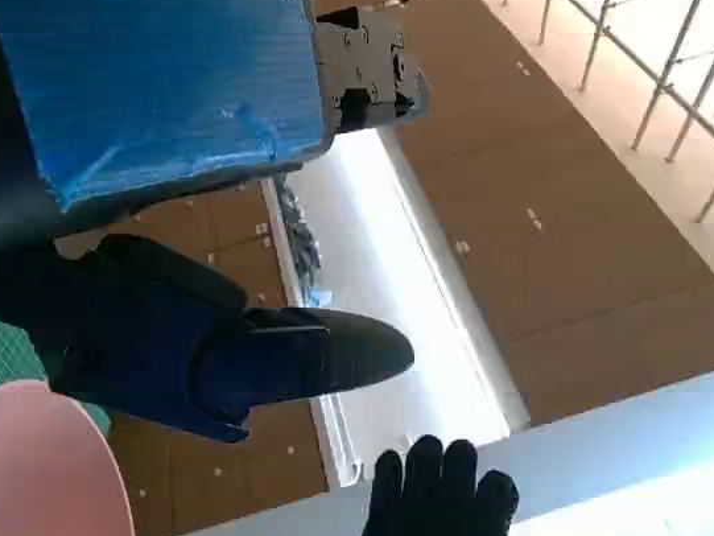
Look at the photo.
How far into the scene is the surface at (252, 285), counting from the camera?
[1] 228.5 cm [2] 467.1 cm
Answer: 1
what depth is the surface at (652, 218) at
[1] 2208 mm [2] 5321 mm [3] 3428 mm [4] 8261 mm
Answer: 1
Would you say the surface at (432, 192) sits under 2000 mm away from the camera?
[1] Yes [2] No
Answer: 2
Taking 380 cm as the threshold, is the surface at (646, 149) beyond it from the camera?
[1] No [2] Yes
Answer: 1
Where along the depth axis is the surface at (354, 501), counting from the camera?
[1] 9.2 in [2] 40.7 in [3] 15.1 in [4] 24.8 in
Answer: 2
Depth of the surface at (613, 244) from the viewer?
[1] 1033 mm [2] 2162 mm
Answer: 2
